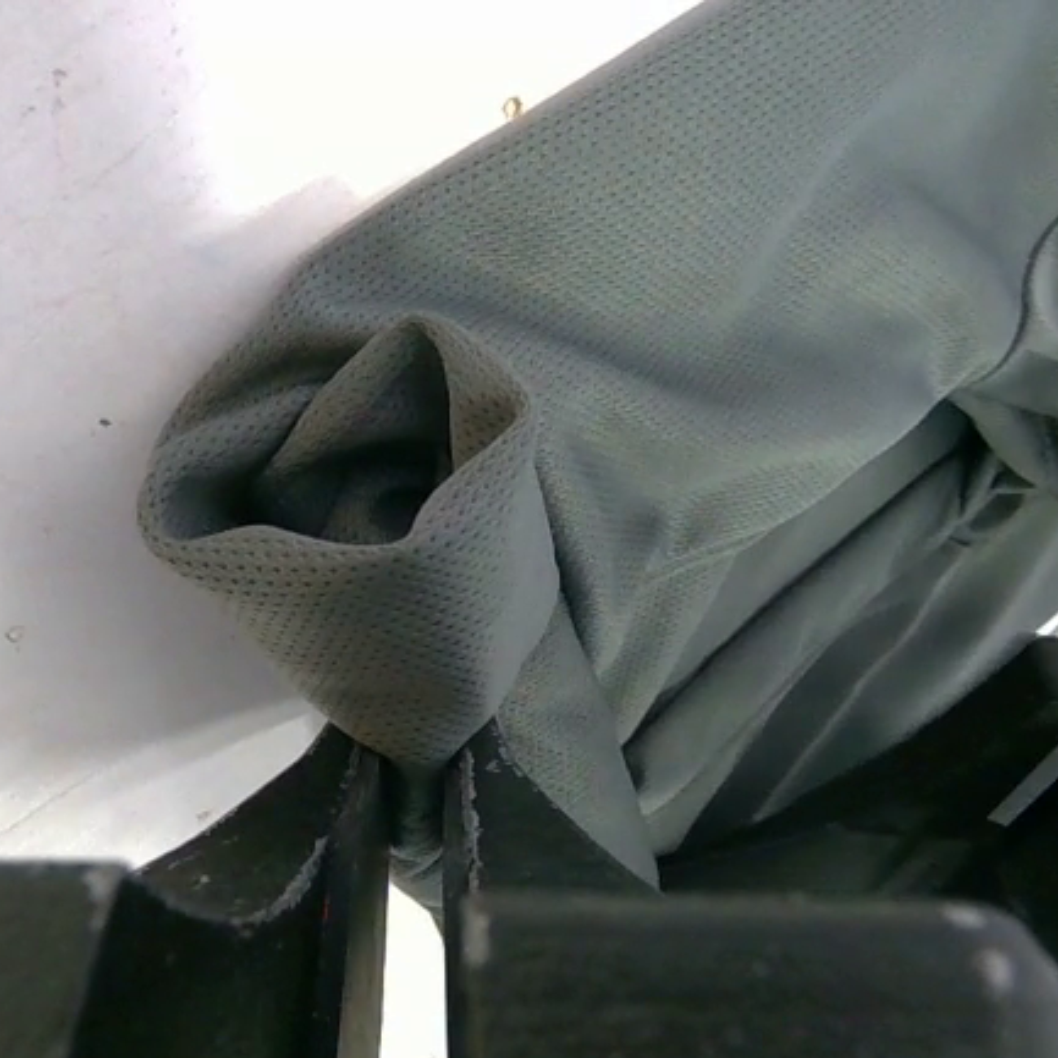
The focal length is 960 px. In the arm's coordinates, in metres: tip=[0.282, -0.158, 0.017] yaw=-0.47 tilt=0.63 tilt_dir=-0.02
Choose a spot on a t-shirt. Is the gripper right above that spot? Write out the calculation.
T-shirt: at (397, 587)
Spot straight below the gripper: (399, 674)
Offset right in the image ≈ -0.015 m
Offset up in the image ≈ 0.041 m
Image right, in the arm's axes = (cos(yaw), sin(yaw)) = (cos(-0.47), sin(-0.47)) = (0.892, -0.453)
Image up, in the arm's axes = (-sin(yaw), cos(yaw)) = (0.453, 0.892)
Move = offset right * image right + offset up * image up = -0.015 * (0.892, -0.453) + 0.041 * (0.453, 0.892) = (0.005, 0.043) m
Target = tip + move = (0.282, -0.158) + (0.005, 0.043) = (0.287, -0.115) m
Length of the move = sqrt(0.005^2 + 0.043^2) = 0.043 m
Lined up (within 0.02 m)? 0.043 >= 0.02, so no
